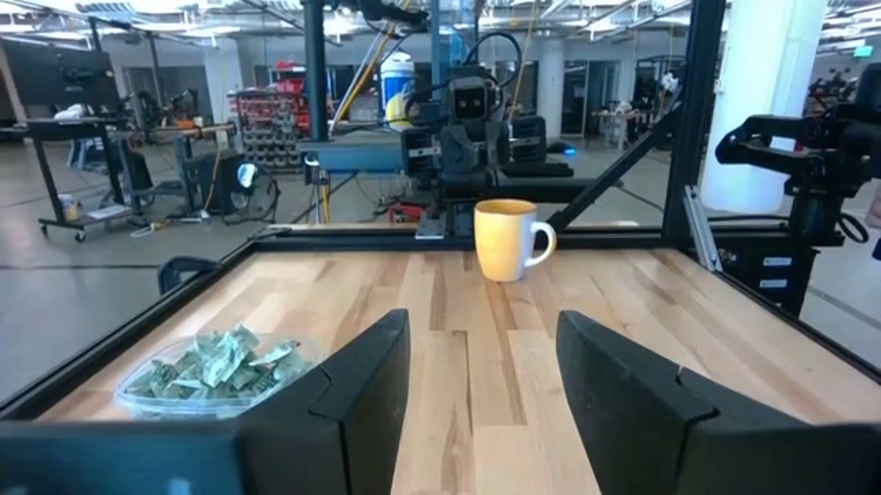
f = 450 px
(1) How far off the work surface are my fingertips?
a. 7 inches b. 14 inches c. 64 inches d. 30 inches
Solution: a
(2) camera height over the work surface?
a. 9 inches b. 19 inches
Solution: a
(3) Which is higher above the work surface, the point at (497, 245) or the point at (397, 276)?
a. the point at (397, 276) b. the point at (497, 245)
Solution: b
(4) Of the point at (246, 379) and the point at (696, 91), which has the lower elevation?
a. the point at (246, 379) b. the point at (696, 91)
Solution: a
